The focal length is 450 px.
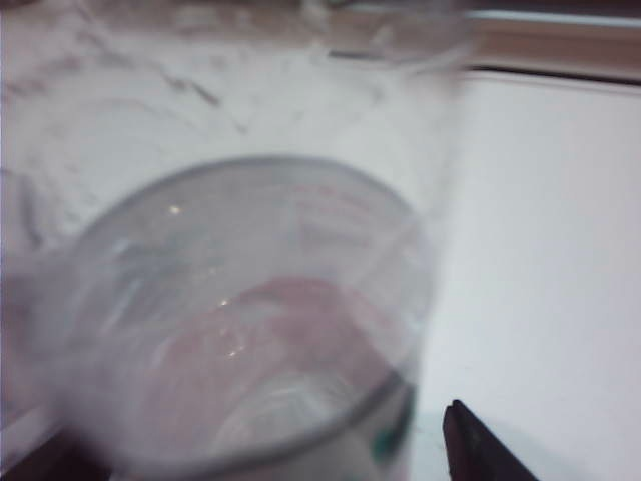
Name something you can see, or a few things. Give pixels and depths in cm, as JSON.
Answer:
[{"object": "bottle", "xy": [240, 301], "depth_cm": 24.1}]

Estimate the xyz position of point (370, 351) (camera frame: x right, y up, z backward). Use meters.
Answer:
(0.020, -0.052, -0.210)

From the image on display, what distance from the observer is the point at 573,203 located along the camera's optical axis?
267mm

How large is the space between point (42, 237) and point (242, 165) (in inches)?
5.33

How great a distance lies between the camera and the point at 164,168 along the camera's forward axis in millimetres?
335

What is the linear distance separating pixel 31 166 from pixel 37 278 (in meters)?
0.13

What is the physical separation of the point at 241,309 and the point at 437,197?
0.14 metres

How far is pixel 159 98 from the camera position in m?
0.42

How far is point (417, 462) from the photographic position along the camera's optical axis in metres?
0.17

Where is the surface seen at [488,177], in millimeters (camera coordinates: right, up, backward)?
(103, 39, -290)

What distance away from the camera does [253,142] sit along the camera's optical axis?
0.35 metres

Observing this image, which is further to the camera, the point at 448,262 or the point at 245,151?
the point at 245,151

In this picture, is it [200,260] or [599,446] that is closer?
[599,446]

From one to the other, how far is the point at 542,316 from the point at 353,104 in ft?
0.76

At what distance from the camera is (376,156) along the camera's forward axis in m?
0.32

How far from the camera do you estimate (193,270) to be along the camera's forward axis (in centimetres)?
26.0

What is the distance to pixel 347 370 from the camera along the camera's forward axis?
0.21 m

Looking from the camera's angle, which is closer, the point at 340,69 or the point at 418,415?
the point at 418,415
